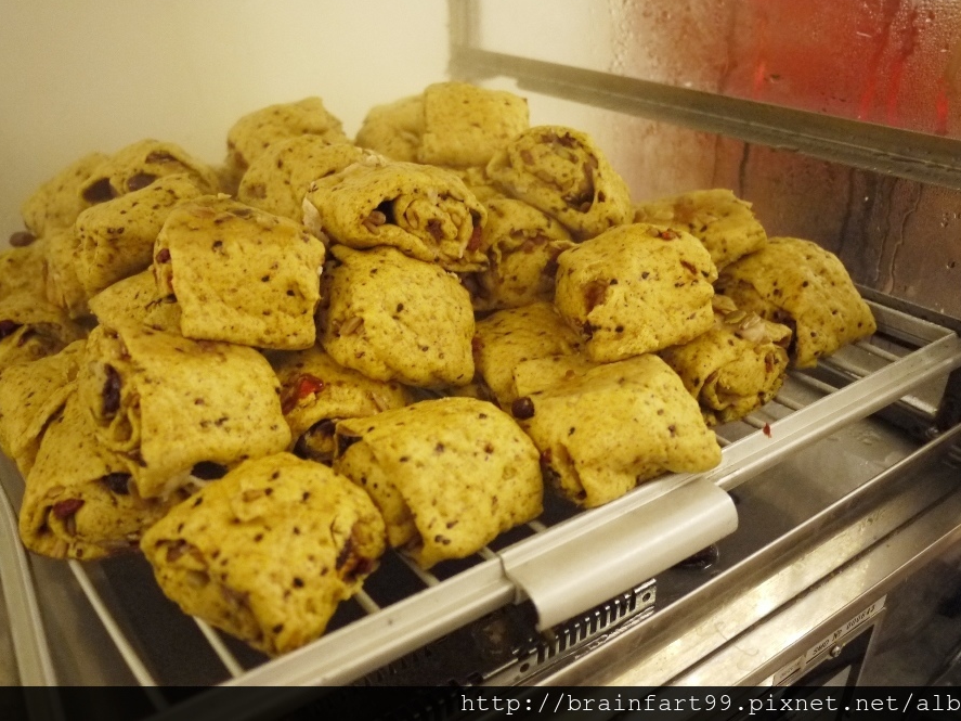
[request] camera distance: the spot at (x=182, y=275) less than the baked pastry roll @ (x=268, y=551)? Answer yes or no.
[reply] No.
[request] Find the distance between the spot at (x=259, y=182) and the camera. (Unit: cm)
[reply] 55.5 centimetres.
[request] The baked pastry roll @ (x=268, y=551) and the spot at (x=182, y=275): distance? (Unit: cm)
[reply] 12.9 centimetres.
